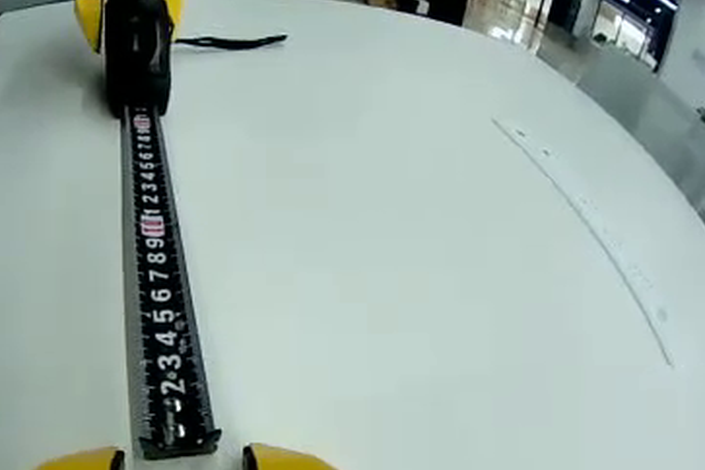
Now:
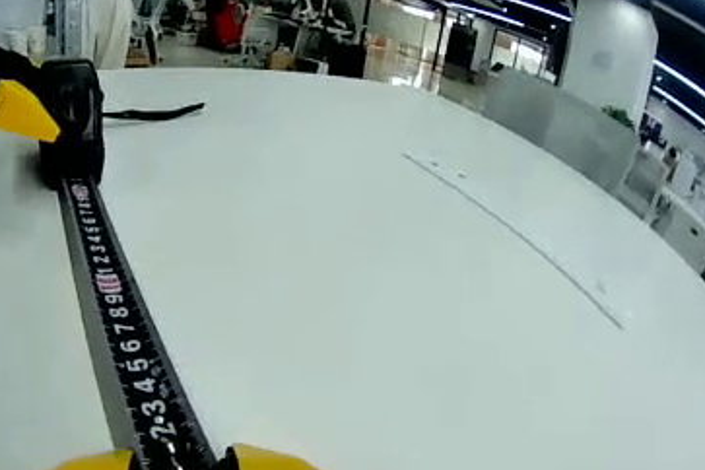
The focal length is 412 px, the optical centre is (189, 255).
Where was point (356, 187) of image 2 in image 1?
[433, 147]
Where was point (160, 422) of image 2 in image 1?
[172, 378]
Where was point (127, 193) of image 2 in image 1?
[192, 126]
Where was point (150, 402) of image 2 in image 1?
[167, 357]
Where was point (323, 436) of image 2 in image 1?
[336, 417]
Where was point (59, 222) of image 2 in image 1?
[118, 153]
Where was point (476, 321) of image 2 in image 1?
[526, 322]
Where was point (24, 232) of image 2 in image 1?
[83, 160]
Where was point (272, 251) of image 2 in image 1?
[332, 207]
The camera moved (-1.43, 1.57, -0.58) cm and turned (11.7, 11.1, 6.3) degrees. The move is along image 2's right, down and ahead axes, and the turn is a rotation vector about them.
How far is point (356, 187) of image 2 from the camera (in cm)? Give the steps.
Match in image 1: (433, 147)
Lens distortion: too large to triangulate
Depth by eye ≈ 32.4 cm
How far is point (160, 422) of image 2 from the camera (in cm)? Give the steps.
Match in image 1: (172, 378)
Lens distortion: too large to triangulate
Depth by eye ≈ 12.4 cm
